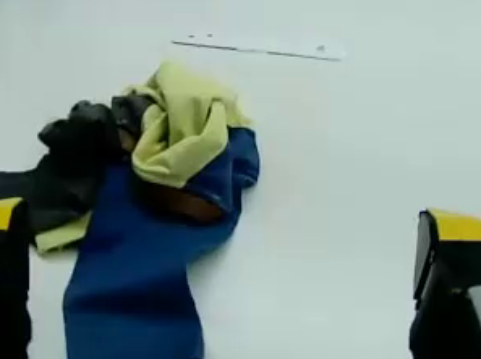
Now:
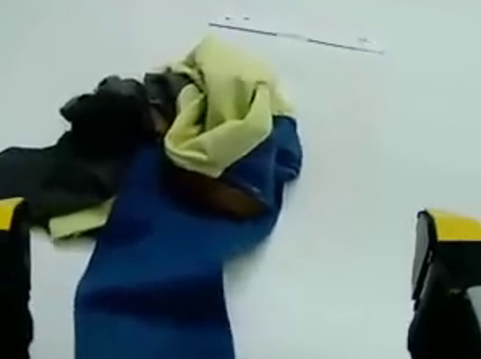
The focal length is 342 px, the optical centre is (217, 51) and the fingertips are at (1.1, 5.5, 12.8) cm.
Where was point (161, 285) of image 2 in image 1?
[136, 286]
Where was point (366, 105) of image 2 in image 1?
[324, 112]
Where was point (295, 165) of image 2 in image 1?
[253, 173]
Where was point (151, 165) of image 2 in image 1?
[121, 181]
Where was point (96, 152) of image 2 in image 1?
[72, 172]
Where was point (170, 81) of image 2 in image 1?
[135, 103]
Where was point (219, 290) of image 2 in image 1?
[186, 288]
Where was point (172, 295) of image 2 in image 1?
[146, 294]
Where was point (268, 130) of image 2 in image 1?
[223, 143]
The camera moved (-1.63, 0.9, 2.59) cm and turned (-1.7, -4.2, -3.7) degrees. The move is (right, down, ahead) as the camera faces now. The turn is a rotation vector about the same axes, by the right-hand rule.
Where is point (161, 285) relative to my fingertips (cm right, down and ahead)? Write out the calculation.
In image 1: (136, 286)
Lens distortion: too large to triangulate
Estimated depth ≈ 16.0 cm
Right of the camera ≈ -3.2 cm
Down from the camera ≈ 13.3 cm
Offset = (right, down, depth) - fingertips = (-3.2, 13.3, 16.0) - (1.1, 5.5, 12.8) = (-4.3, 7.8, 3.2) cm
If I closed now, would that point be between the fingertips? no
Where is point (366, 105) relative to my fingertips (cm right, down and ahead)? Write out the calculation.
In image 1: (324, 112)
Lens distortion: too large to triangulate
Estimated depth ≈ 33.1 cm
Right of the camera ≈ 15.6 cm
Down from the camera ≈ 5.7 cm
Offset = (right, down, depth) - fingertips = (15.6, 5.7, 33.1) - (1.1, 5.5, 12.8) = (14.5, 0.2, 20.3) cm
If I closed now, would that point be between the fingertips? no
